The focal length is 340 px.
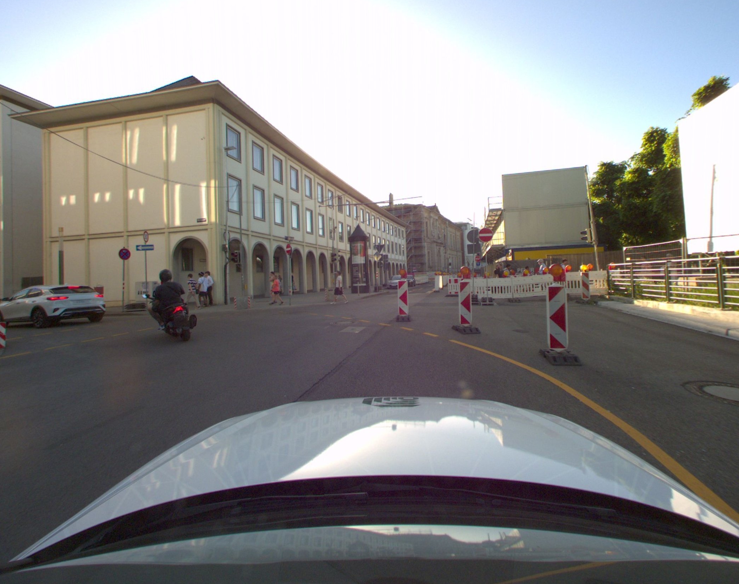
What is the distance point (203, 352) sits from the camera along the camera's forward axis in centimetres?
712

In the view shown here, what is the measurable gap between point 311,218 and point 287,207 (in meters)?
4.57

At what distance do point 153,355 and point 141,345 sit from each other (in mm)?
1337

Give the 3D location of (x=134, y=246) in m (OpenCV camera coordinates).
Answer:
(-13.42, -2.61, 20.33)

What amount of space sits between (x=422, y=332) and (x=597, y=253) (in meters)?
15.2

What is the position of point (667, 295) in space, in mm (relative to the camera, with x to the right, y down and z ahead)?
(8762, 107, 9715)

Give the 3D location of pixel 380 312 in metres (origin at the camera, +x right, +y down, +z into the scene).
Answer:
(0.43, 0.69, 12.55)

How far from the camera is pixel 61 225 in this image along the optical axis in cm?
2153

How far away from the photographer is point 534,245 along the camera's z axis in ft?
83.7

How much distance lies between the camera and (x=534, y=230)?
2548 centimetres

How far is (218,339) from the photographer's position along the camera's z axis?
8.50 m

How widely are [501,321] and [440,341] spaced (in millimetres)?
3115

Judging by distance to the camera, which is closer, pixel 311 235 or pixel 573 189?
pixel 573 189

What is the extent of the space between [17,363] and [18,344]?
2.80 meters

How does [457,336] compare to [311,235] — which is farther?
[311,235]

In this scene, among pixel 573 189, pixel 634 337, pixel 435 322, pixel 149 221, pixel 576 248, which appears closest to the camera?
pixel 634 337

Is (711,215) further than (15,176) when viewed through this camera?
No

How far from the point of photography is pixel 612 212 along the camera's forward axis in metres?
27.8

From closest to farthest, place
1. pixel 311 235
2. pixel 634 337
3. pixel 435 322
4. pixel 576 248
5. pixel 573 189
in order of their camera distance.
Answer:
pixel 634 337
pixel 435 322
pixel 576 248
pixel 573 189
pixel 311 235

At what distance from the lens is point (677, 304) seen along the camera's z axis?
9.07m

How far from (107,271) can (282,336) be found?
59.9 ft

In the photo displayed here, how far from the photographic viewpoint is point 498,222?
30571 millimetres

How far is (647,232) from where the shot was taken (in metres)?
23.9
